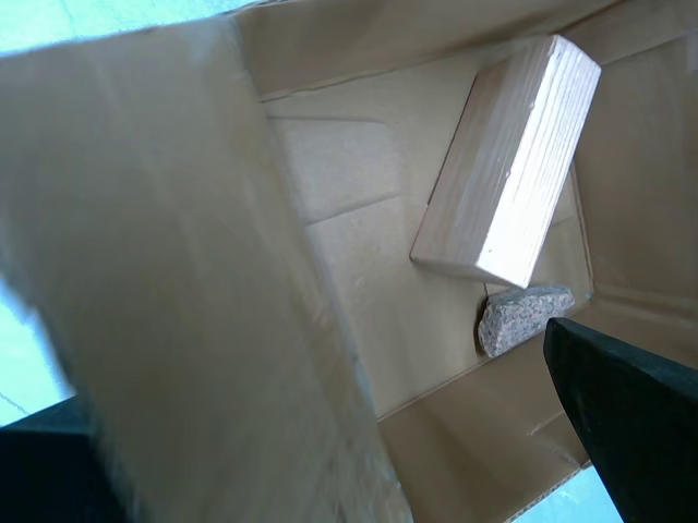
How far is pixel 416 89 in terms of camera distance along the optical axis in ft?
0.84

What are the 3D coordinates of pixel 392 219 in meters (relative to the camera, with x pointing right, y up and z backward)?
(0.020, 0.028, -0.254)

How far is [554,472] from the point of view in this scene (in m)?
0.19

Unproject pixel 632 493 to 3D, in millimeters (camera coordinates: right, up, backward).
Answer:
(50, -41, -76)

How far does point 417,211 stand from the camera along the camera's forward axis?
0.851 feet

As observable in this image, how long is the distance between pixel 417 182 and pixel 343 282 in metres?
0.08

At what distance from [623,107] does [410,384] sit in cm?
23.2

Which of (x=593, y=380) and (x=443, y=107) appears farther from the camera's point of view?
(x=443, y=107)

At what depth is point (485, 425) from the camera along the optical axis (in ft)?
0.76

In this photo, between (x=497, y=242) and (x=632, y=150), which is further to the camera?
(x=632, y=150)

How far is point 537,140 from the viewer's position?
212 mm

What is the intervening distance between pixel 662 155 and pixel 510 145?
13.4cm

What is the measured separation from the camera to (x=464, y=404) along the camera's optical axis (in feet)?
0.83

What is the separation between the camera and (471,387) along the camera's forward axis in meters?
0.27

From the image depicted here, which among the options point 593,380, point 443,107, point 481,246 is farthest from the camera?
point 443,107

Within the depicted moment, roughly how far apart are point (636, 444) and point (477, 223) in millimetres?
147

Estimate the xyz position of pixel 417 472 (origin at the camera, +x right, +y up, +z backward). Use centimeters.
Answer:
(2.9, -10.4, -21.1)

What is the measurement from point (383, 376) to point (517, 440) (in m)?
0.08

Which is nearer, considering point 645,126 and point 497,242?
point 497,242

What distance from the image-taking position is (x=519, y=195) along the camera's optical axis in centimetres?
20.8

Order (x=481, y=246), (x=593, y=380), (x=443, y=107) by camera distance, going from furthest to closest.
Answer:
(x=443, y=107), (x=481, y=246), (x=593, y=380)

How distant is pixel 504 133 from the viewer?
220 mm

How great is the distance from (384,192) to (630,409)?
192 mm
